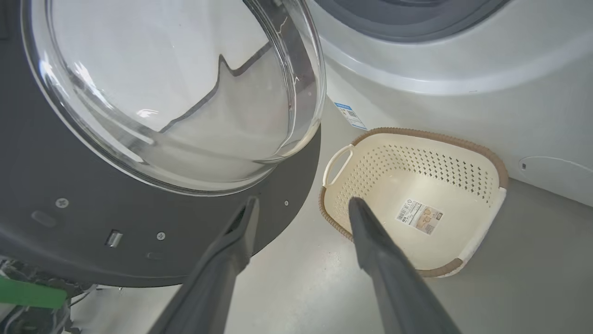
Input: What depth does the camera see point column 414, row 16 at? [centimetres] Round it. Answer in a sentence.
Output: From the look of it, point column 414, row 16 is 28 cm from the camera.
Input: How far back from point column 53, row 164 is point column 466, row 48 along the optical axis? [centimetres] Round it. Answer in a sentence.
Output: In this image, point column 466, row 48 is behind point column 53, row 164 by roughly 8 cm.
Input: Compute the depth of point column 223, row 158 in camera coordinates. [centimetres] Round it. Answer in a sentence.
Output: Looking through the camera, point column 223, row 158 is about 23 cm away.
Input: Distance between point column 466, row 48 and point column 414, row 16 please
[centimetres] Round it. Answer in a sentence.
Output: Measured point to point, point column 466, row 48 and point column 414, row 16 are 8 cm apart.
